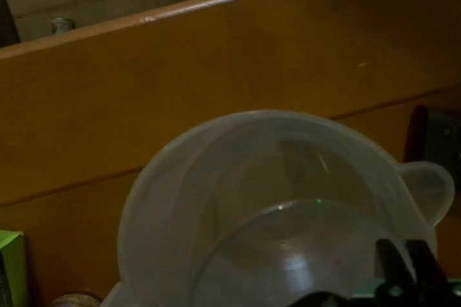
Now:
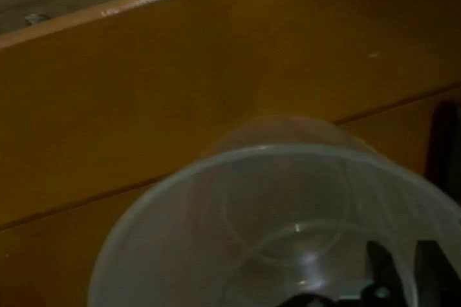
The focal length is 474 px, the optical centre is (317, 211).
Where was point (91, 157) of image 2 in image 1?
[123, 138]
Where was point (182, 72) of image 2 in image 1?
[203, 71]
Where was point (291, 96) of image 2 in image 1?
[292, 95]
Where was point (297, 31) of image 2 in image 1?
[299, 42]
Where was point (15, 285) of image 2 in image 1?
[51, 245]
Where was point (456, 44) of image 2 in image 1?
[431, 59]
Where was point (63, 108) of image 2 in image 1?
[104, 96]
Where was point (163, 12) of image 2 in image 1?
[191, 22]
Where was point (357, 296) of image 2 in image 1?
on the gripper
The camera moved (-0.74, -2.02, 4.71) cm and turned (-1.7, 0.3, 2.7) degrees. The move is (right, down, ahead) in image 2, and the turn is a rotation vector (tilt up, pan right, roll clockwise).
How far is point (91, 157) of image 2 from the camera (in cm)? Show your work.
In image 1: (123, 138)
Lens distortion: small
With the camera's turn undone = (123, 138) rotated by (1.7, -0.3, -2.7) degrees = (116, 133)
Parallax in x = 116 - 91 = 25 px
Pixels from centre = 116 - 317 = -201 px
Depth = (focal length × move right - pixels from centre × move ahead) / parallax = (474 × (-0.74) - (-201) × 4.71) / 25 = (-350.76 - (-946.71)) / 25 = 595.95 / 25 = 23.8 cm
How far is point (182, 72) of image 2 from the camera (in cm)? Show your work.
In image 1: (203, 71)
Lens distortion: small
With the camera's turn undone = (203, 71) rotated by (1.7, -0.3, -2.7) degrees = (192, 61)
Parallax in y = 61 - 72 = -11 px
Pixels from centre = 61 - 211 = -150 px
Depth = (focal length × move down - pixels from centre × move ahead) / parallax = (474 × (-2.02) - (-150) × 4.71) / (-11) = (-957.48 - (-706.5)) / (-11) = -250.98 / (-11) = 22.8 cm
